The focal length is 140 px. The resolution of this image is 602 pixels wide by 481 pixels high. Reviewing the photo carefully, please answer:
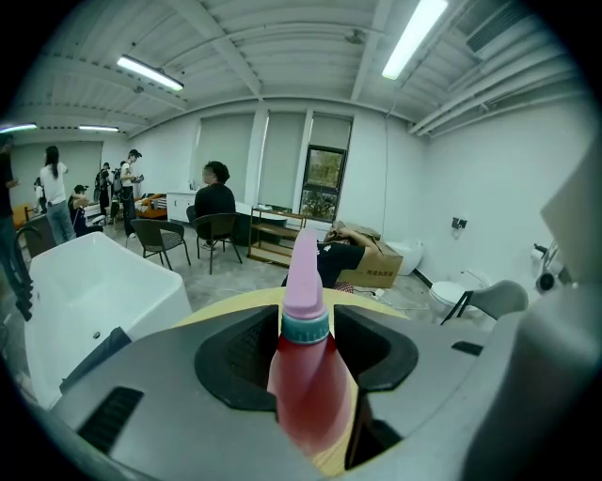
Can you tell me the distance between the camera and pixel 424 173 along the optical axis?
1983mm

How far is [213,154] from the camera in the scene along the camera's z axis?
242.4cm

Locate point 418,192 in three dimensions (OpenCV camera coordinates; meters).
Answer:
(2.110, -0.872, 2.117)

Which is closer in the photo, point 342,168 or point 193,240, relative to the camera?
point 193,240

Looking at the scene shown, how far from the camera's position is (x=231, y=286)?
125.9 cm

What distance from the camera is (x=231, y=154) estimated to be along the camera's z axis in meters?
2.42

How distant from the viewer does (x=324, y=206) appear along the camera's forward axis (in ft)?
8.77

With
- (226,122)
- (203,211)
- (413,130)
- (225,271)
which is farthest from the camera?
(226,122)

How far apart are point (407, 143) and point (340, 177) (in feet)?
4.76

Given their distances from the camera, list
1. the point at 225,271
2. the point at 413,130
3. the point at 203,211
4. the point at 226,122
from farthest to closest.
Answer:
1. the point at 226,122
2. the point at 413,130
3. the point at 225,271
4. the point at 203,211

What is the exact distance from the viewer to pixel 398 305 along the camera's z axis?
1.27 m

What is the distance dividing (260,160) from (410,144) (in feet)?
9.29

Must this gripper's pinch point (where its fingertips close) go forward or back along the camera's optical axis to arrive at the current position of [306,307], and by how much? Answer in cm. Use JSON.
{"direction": "back", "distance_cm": 4.1}

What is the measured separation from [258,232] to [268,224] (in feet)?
0.61

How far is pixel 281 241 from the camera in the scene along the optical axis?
2.30m

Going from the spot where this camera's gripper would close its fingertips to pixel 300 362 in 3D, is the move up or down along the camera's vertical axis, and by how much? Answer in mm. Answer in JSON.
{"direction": "down", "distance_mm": 24}

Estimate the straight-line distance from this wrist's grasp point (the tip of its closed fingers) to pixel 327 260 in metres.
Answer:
0.74

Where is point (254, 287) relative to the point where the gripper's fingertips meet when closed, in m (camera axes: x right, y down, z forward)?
(-0.486, 0.415, 1.200)

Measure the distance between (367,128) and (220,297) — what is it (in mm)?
3226

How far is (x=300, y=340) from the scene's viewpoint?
71 mm

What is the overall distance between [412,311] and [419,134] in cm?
286.2

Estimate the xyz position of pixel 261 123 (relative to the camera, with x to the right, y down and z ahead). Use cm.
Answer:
(-78.7, -216.9, 215.3)

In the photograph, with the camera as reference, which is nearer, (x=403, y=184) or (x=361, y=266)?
(x=361, y=266)

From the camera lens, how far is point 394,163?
6.837 ft

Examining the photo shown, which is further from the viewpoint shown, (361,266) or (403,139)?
(403,139)

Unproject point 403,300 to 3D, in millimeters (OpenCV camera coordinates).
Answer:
(1163, 705, 1364)

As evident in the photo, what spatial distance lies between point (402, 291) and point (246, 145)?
352.9 centimetres
